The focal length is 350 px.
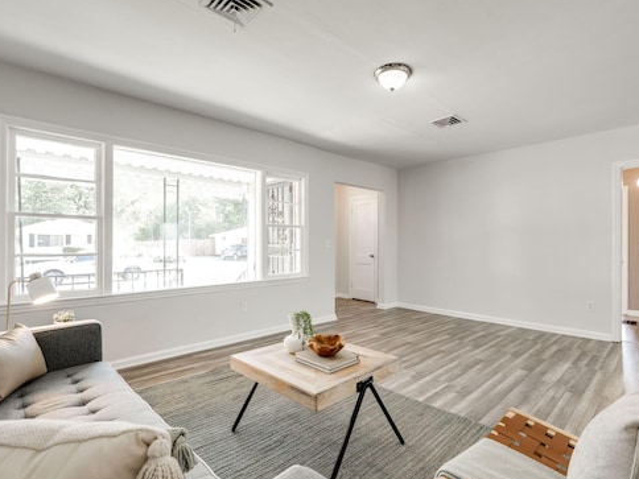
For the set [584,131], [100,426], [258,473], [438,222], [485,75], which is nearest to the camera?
[100,426]

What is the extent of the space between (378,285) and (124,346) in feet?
14.6

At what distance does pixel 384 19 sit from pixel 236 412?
9.17 ft

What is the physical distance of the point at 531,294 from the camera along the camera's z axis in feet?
15.3

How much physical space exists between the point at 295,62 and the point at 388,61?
2.38 ft

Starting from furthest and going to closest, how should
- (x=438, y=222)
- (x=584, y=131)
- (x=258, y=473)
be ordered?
(x=438, y=222) > (x=584, y=131) > (x=258, y=473)

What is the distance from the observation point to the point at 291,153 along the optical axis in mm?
4768

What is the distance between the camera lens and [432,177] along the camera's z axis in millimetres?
5855

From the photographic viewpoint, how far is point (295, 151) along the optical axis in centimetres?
482

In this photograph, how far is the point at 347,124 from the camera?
408cm

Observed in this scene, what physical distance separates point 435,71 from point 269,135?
7.74 ft

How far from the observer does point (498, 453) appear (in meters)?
1.22

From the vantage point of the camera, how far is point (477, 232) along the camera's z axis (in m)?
5.25

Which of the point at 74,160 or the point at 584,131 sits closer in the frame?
the point at 74,160

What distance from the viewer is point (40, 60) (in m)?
2.83

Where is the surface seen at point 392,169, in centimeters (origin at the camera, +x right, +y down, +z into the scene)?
(138, -130, 634)

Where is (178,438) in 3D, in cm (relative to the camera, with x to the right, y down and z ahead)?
(-31, 44, 79)

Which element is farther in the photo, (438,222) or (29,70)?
(438,222)

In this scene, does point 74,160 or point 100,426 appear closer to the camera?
point 100,426

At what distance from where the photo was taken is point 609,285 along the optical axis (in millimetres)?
3988

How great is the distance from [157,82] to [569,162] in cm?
487

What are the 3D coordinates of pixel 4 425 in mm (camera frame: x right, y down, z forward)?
(-545, 324, 639)

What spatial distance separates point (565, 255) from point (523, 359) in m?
1.81
